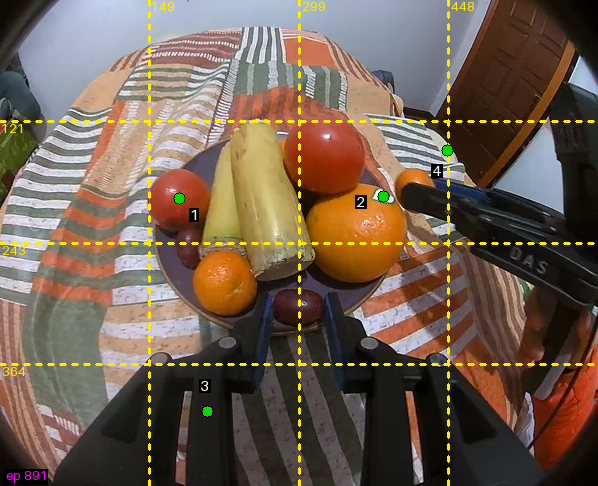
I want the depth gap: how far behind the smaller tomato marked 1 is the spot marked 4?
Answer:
It's 19.2 centimeters farther away.
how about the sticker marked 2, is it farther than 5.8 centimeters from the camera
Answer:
yes
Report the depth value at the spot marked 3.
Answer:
4.5 centimeters or so.
